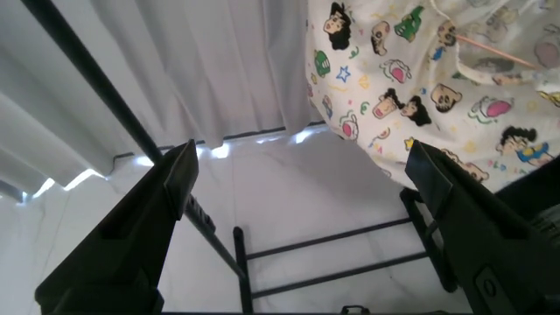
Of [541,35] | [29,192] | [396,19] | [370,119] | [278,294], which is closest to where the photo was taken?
[541,35]

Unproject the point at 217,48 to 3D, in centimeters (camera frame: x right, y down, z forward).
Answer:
(-22.6, -41.0, 104.1)

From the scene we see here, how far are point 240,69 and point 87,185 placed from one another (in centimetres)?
93.5

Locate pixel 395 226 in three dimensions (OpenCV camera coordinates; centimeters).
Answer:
(47.0, 26.7, 113.4)

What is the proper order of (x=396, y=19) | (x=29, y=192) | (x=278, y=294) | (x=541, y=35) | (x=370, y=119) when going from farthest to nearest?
(x=29, y=192) > (x=278, y=294) > (x=370, y=119) > (x=396, y=19) > (x=541, y=35)

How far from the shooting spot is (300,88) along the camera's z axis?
1240 mm

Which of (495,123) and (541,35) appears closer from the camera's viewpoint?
(541,35)

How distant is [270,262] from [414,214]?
60.4 cm

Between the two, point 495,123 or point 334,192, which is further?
point 334,192

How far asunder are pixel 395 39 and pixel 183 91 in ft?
3.083

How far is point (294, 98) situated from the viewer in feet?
4.189

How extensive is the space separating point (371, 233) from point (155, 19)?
109.2 cm

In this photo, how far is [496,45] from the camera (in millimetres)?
349

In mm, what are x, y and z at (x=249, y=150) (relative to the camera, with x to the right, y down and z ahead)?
(-141, -43, 1397)

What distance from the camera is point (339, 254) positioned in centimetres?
109.3

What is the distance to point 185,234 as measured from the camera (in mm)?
1183

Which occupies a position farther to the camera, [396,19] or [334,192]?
[334,192]

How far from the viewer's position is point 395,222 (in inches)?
44.74

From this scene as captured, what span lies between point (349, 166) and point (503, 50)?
0.976 meters

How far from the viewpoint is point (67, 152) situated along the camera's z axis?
48.34 inches

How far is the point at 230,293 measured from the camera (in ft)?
3.416

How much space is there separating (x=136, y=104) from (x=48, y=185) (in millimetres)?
664

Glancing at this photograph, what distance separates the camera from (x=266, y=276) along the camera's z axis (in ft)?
3.510
